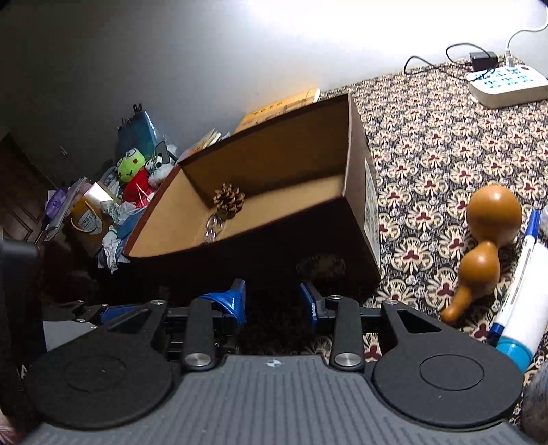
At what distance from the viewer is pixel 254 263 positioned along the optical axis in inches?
8.49

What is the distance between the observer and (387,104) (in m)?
0.416

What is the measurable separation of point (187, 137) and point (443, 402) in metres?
0.974

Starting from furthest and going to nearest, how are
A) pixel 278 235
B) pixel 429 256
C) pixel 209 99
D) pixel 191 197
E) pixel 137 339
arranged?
pixel 209 99, pixel 191 197, pixel 429 256, pixel 278 235, pixel 137 339

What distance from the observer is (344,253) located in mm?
193

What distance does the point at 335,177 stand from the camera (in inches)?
13.78

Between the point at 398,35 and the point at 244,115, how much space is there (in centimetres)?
51.2

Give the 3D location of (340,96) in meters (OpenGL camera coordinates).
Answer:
(0.080, 0.158, -0.281)

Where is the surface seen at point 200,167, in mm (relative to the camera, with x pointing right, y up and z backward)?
(-129, 99, -422)

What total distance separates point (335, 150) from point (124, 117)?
37.53 inches

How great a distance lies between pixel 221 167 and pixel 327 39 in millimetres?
423

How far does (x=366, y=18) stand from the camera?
417 mm

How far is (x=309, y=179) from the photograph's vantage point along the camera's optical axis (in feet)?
1.234

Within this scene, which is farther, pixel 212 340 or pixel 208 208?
pixel 208 208

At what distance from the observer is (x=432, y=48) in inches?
16.06

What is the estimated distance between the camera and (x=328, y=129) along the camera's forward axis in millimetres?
322

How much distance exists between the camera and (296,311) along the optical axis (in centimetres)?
24.5

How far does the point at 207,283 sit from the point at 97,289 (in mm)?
1160

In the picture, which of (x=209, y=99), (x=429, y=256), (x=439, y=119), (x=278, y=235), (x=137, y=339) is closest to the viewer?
(x=137, y=339)

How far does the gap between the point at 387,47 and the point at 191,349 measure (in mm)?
668

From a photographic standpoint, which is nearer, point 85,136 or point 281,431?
point 281,431

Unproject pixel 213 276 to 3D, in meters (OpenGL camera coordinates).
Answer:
(-0.062, -0.051, -0.246)

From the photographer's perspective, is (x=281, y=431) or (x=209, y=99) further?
(x=209, y=99)
